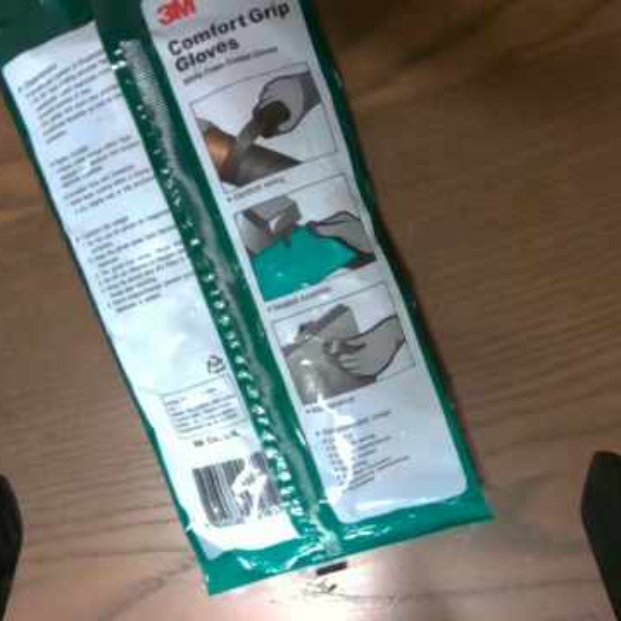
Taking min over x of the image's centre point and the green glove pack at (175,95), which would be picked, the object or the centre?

The object

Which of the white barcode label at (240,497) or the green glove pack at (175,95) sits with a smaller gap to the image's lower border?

The white barcode label

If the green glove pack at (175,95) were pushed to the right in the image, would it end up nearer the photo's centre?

Yes

